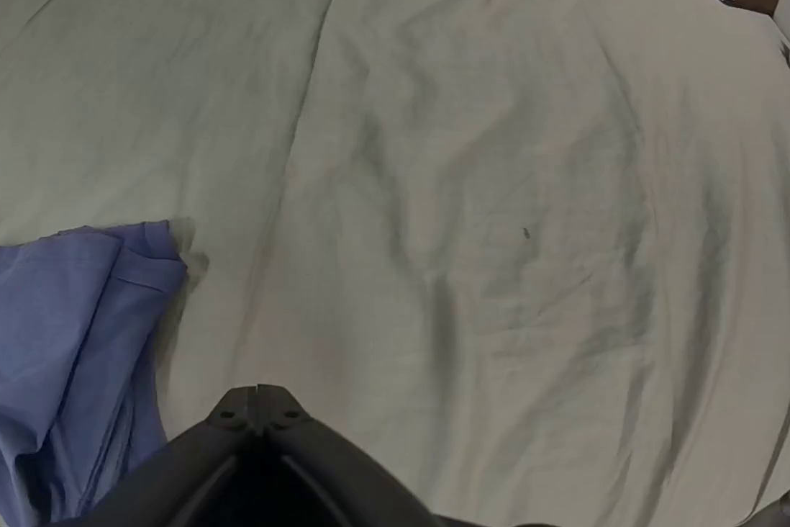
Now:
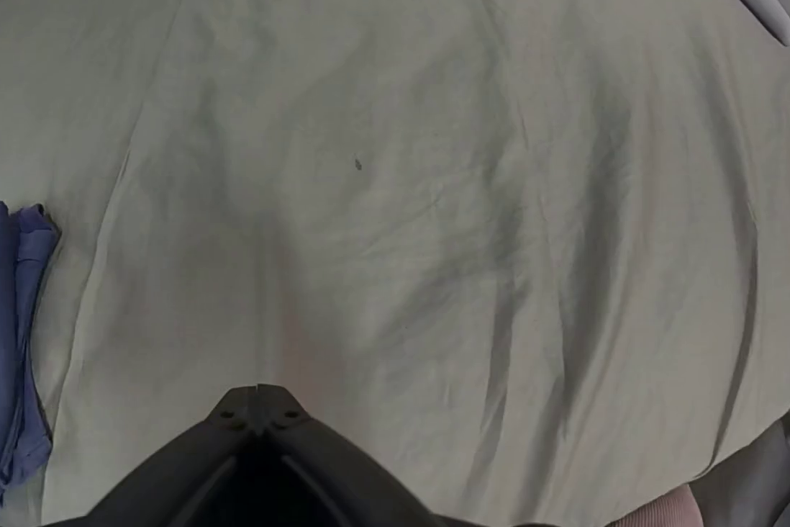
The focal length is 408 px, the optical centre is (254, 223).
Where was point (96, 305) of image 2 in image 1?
[251, 345]
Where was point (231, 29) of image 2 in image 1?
[383, 62]
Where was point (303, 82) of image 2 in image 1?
[468, 137]
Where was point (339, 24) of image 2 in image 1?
[495, 80]
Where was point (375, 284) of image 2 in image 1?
[542, 351]
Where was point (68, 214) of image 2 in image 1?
[208, 236]
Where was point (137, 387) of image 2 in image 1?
hidden
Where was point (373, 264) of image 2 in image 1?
[541, 332]
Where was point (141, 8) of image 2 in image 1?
[269, 16]
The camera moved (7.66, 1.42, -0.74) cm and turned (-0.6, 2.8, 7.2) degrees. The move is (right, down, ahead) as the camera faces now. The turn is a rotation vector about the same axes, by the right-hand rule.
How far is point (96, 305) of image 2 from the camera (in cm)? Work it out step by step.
Same point in image 1: (251, 345)
Lens distortion: too large to triangulate
Estimated depth ~ 19.4 cm
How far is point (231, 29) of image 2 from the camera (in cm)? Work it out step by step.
Same point in image 1: (383, 62)
Lens distortion: too large to triangulate
Estimated depth ~ 26.4 cm
